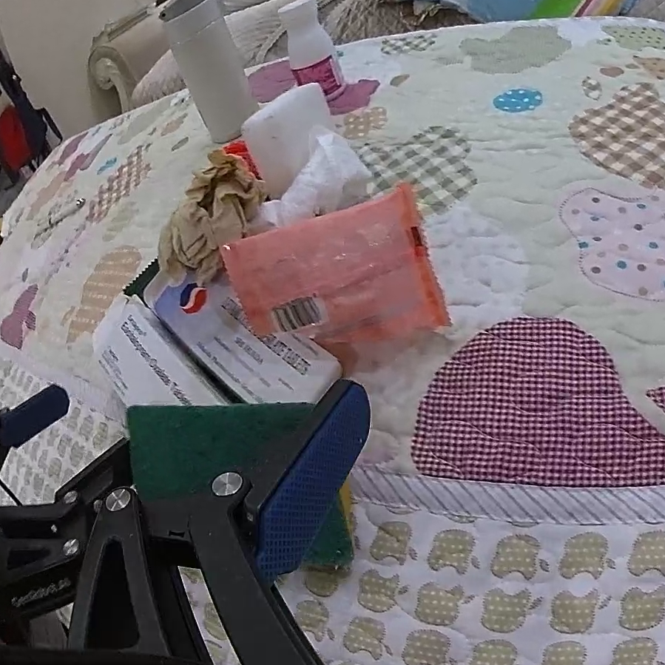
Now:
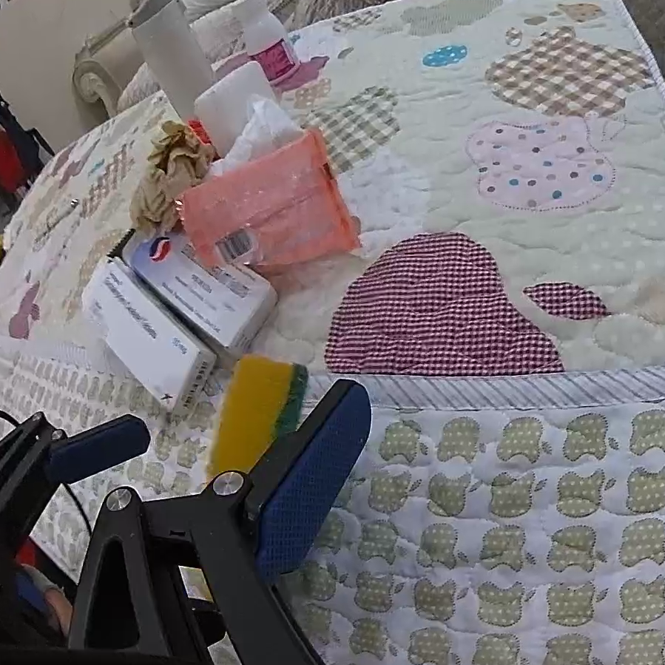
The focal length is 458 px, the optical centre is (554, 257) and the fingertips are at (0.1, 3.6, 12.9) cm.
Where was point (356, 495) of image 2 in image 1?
[463, 614]
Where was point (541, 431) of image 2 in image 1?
out of view
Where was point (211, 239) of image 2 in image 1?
[266, 303]
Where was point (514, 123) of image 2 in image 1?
[611, 192]
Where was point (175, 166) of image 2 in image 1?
[223, 208]
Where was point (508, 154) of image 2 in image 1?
[609, 230]
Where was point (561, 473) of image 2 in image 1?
out of view
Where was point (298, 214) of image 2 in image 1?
[382, 287]
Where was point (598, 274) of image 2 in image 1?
out of view
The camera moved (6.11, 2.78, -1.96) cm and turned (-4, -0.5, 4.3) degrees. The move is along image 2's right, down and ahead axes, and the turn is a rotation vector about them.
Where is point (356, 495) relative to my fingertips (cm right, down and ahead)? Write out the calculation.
In image 1: (463, 614)
Lens distortion: too large to triangulate
Depth ≈ 16.3 cm
Right of the camera ≈ -8.4 cm
Down from the camera ≈ 10.2 cm
Offset = (right, down, depth) - fingertips = (-8.4, 10.2, 16.3) - (0.1, 3.6, 12.9) = (-8.5, 6.6, 3.4) cm
Is that point where the fingertips would close? no
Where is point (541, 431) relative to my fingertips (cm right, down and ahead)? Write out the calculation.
In image 1: out of view, so can't triangulate
Depth ≈ 17.5 cm
Right of the camera ≈ -0.5 cm
Down from the camera ≈ 7.0 cm
Offset = (right, down, depth) - fingertips = (-0.5, 7.0, 17.5) - (0.1, 3.6, 12.9) = (-0.6, 3.4, 4.6) cm
Is that point where the fingertips would close? no
